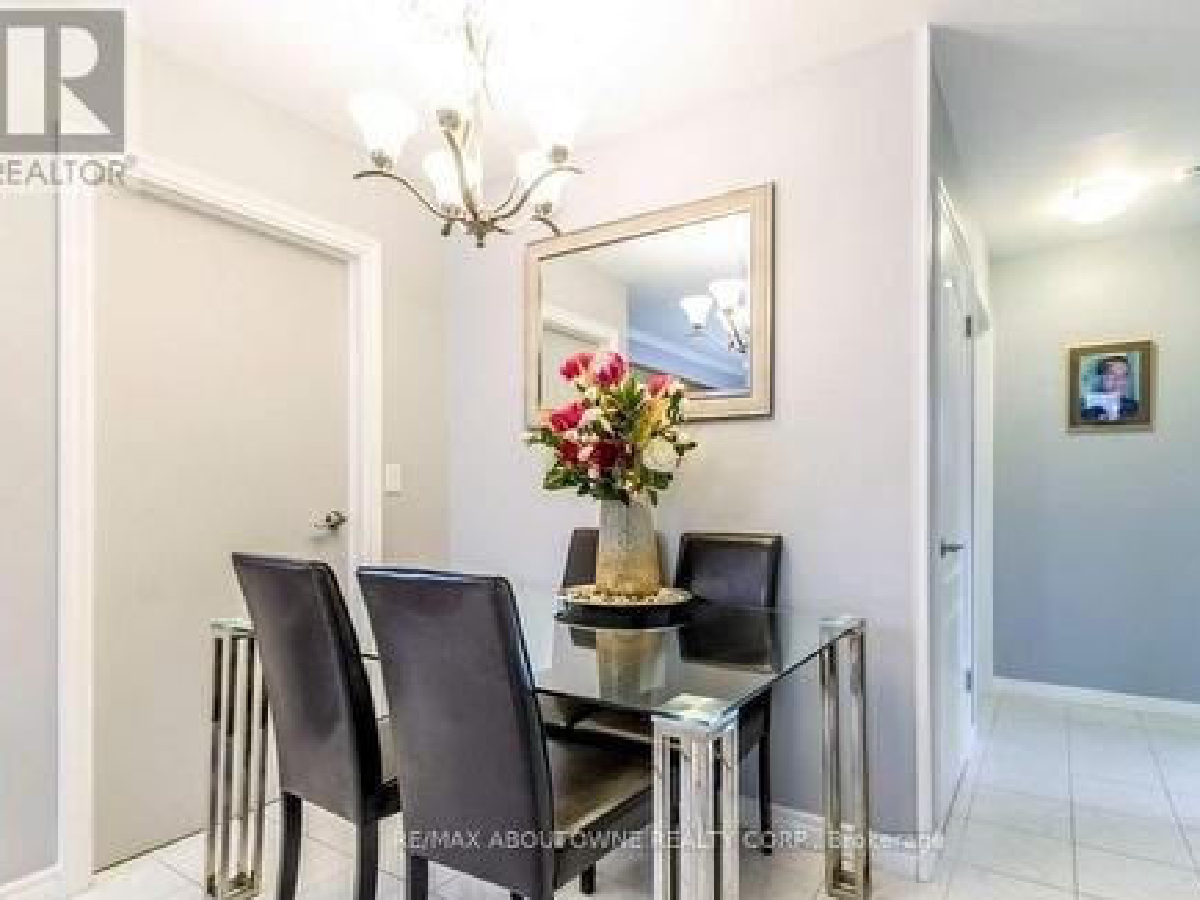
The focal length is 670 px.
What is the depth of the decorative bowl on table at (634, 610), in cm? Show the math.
Opposite edges: (559, 604), (692, 608)
Physical size ≈ 36.3 cm
Size in pixels = sqrt((692 - 559)^2 + (608 - 604)^2) = 133 px
Depth = focal length * physical size / size in pixels = 670 * 36.3 / 133 = 182.9 cm
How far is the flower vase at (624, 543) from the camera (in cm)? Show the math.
Opposite edges: (633, 500), (633, 597)
Physical size ≈ 27.4 cm
Size in pixels = 597 - 500 = 97 px
Depth = focal length * physical size / size in pixels = 670 * 27.4 / 97 = 189.3 cm
